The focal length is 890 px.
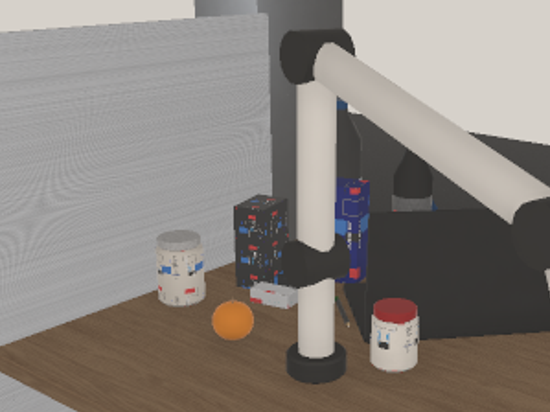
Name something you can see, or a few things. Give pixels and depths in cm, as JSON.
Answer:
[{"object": "jar", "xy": [181, 267], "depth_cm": 156.6}, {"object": "box", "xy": [260, 238], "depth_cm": 162.5}]

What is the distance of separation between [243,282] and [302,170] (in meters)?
0.489

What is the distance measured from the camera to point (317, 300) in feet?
4.191

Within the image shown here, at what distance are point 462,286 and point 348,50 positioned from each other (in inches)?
17.35

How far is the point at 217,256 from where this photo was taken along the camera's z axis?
2123 mm

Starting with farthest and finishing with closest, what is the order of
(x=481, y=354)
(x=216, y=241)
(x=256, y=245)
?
1. (x=216, y=241)
2. (x=256, y=245)
3. (x=481, y=354)

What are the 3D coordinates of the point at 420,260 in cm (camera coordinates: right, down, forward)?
(22.5, 8.4, 136.9)

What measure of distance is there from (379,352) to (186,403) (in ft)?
0.955

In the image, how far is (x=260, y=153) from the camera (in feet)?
7.100

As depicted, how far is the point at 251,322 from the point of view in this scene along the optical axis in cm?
143.9

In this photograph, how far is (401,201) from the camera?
1697mm

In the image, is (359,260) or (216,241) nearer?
(359,260)

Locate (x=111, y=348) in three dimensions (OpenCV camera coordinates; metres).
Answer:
(-0.257, 0.226, 1.439)

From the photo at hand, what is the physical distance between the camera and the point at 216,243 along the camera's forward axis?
211.1 cm

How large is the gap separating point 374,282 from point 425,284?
3.29 inches

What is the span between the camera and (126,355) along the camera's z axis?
1.411 meters

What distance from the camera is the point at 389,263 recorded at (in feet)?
4.487

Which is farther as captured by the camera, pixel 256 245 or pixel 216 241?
pixel 216 241
